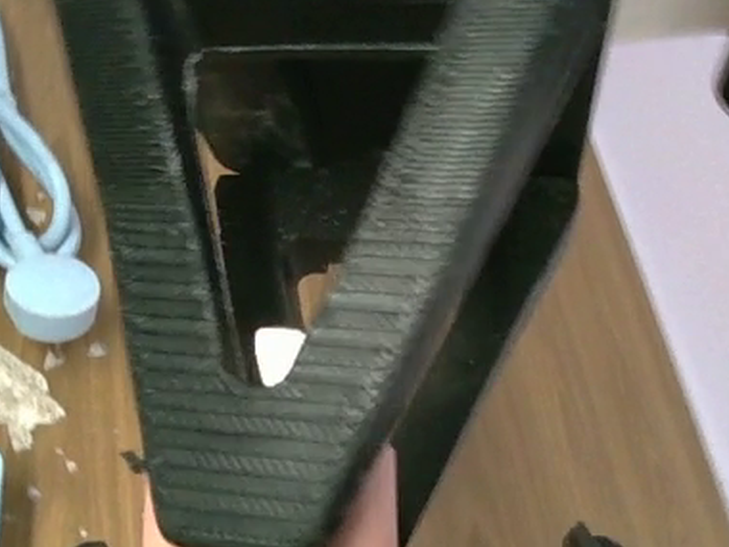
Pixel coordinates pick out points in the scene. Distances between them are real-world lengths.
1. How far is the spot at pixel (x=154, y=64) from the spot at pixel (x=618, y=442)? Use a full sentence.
A string stretched from the spot at pixel (x=154, y=64) to the spot at pixel (x=618, y=442) would measure 18.2 in.
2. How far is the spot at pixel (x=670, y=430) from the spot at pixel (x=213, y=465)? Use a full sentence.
A string stretched from the spot at pixel (x=670, y=430) to the spot at pixel (x=213, y=465) would measure 20.1 in.
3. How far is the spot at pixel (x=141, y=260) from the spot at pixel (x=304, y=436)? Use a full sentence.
A string stretched from the spot at pixel (x=141, y=260) to the spot at pixel (x=304, y=436) would measure 1.0 in.
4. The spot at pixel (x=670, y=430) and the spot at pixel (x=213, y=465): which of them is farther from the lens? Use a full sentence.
Between the spot at pixel (x=670, y=430) and the spot at pixel (x=213, y=465), the object deeper in the scene is the spot at pixel (x=670, y=430).
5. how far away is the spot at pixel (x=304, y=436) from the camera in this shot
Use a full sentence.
Along the camera's viewing axis, the spot at pixel (x=304, y=436) is 2.7 in out.
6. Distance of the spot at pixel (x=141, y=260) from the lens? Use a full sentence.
The z-distance from the camera to the spot at pixel (x=141, y=260) is 2.9 in.
